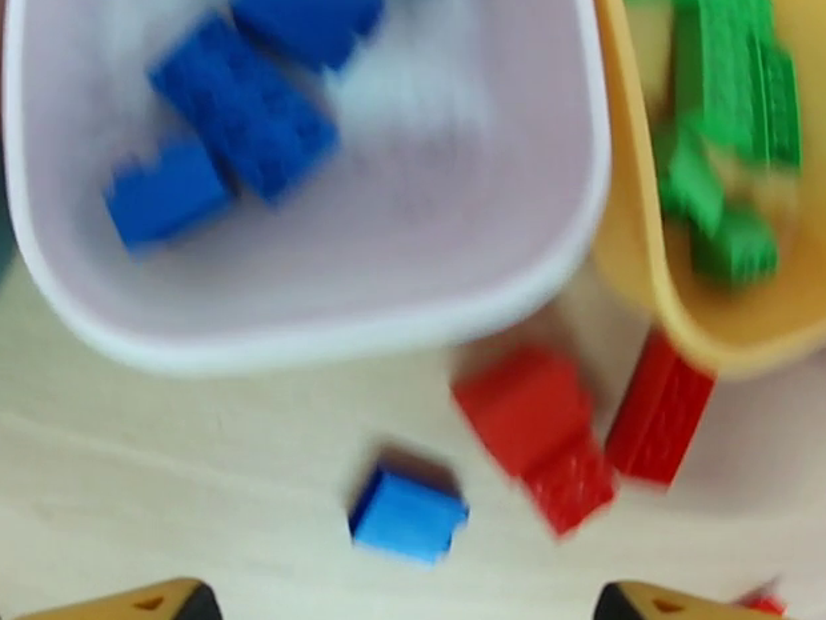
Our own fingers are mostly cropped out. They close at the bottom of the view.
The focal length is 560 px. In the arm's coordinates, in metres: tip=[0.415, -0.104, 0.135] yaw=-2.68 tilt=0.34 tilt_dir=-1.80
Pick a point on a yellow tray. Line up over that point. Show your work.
Yellow tray: at (744, 334)
Where the gripper would land: (331, 395)
Error right in the picture ≈ 0.146 m
Error up in the picture ≈ 0.030 m
Picture right, in the arm's axes = (cos(yaw), sin(yaw)) = (cos(-2.68), sin(-2.68)) = (-0.895, -0.445)
Picture up, in the arm's axes = (-sin(yaw), cos(yaw)) = (0.445, -0.895)
Move = error right * picture right + error up * picture up = 0.146 * (-0.895, -0.445) + 0.030 * (0.445, -0.895) = (-0.117, -0.092) m
New position = tip + move = (0.415, -0.104) + (-0.117, -0.092) = (0.298, -0.196) m
Distance to move = sqrt((-0.117)^2 + (-0.092)^2) = 0.149 m
Lined up to begin with (within 0.02 m)? 0.149 >= 0.02, so no
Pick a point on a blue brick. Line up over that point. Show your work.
Blue brick: at (159, 202)
Where the gripper would land: (331, 395)
Error right in the picture ≈ -0.052 m
Error up in the picture ≈ 0.073 m
Picture right, in the arm's axes = (cos(yaw), sin(yaw)) = (cos(-2.68), sin(-2.68)) = (-0.895, -0.445)
Picture up, in the arm's axes = (-sin(yaw), cos(yaw)) = (0.445, -0.895)
Move = error right * picture right + error up * picture up = -0.052 * (-0.895, -0.445) + 0.073 * (0.445, -0.895) = (0.079, -0.042) m
New position = tip + move = (0.415, -0.104) + (0.079, -0.042) = (0.494, -0.146) m
Distance to move = sqrt(0.079^2 + (-0.042)^2) = 0.089 m
Lined up to begin with (within 0.02 m)? 0.089 >= 0.02, so no
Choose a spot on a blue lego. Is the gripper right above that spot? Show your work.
Blue lego: at (256, 122)
Where the gripper would land: (331, 395)
Error right in the picture ≈ -0.025 m
Error up in the picture ≈ 0.097 m
Picture right, in the arm's axes = (cos(yaw), sin(yaw)) = (cos(-2.68), sin(-2.68)) = (-0.895, -0.445)
Picture up, in the arm's axes = (-sin(yaw), cos(yaw)) = (0.445, -0.895)
Move = error right * picture right + error up * picture up = -0.025 * (-0.895, -0.445) + 0.097 * (0.445, -0.895) = (0.066, -0.076) m
New position = tip + move = (0.415, -0.104) + (0.066, -0.076) = (0.481, -0.180) m
Distance to move = sqrt(0.066^2 + (-0.076)^2) = 0.101 m
Lined up (within 0.02 m)? 0.101 >= 0.02, so no
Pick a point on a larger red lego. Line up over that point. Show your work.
Larger red lego: at (666, 398)
Where the gripper would land: (331, 395)
Error right in the picture ≈ 0.140 m
Error up in the picture ≈ -0.006 m
Picture right, in the arm's axes = (cos(yaw), sin(yaw)) = (cos(-2.68), sin(-2.68)) = (-0.895, -0.445)
Picture up, in the arm's axes = (-sin(yaw), cos(yaw)) = (0.445, -0.895)
Move = error right * picture right + error up * picture up = 0.140 * (-0.895, -0.445) + (-0.006) * (0.445, -0.895) = (-0.128, -0.057) m
New position = tip + move = (0.415, -0.104) + (-0.128, -0.057) = (0.287, -0.161) m
Distance to move = sqrt((-0.128)^2 + (-0.057)^2) = 0.140 m
Lined up to begin with (within 0.02 m)? 0.140 >= 0.02, so no
